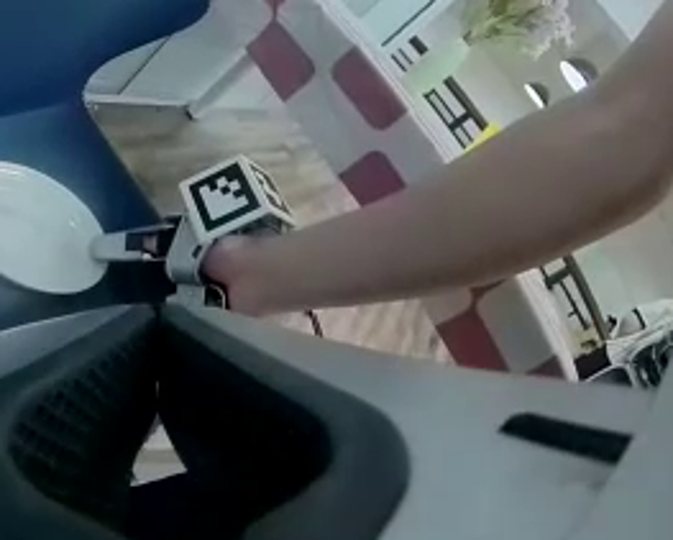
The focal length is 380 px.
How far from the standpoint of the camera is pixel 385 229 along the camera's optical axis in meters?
0.298

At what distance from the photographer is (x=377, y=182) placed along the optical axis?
406 mm

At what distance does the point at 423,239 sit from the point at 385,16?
7.659ft

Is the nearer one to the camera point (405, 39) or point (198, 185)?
point (198, 185)

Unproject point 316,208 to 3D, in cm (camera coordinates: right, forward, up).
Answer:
(-10.1, 212.6, 31.9)

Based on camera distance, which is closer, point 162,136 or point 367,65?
point 367,65

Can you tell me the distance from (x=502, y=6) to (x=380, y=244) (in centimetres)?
56.3

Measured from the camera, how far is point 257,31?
0.381m

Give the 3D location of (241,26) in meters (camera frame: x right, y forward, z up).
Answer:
(-0.093, 0.383, 0.278)

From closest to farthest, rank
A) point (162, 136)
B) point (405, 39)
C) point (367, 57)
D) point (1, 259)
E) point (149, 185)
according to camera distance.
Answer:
point (1, 259), point (367, 57), point (149, 185), point (162, 136), point (405, 39)

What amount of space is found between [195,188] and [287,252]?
0.316 ft

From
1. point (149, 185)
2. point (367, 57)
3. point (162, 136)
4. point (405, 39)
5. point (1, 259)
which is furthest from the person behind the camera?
point (405, 39)

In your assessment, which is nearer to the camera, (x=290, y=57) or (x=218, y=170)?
(x=218, y=170)

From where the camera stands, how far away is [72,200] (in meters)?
0.345

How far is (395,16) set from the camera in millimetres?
2243

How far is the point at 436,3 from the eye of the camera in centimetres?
249.1

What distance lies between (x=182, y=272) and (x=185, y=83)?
4.278ft

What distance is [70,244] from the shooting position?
0.333 m

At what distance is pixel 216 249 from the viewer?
306 mm

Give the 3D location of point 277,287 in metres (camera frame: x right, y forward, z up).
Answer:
(-0.044, 0.309, -0.014)

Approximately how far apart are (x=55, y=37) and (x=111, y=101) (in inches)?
40.10

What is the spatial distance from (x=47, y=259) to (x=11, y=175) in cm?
9.6

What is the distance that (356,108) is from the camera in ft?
1.258
